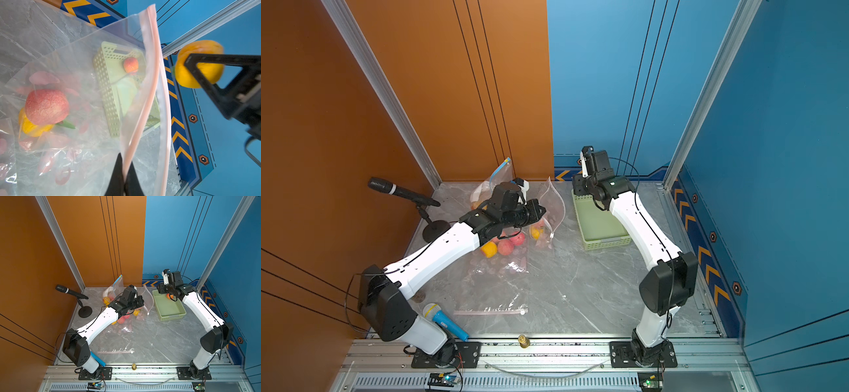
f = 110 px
What's the depth of point 88,157 in this frame, in inches?
Answer:
12 in
please estimate depth for point 195,19
[inches]
Answer:
21 in
In the actual world, point 249,162 is how far from point 129,161, in inches?
Answer:
26 in
If you measured straight from point 208,23 to point 80,39 with a ruler, what would you get, in inches?
Answer:
24 in
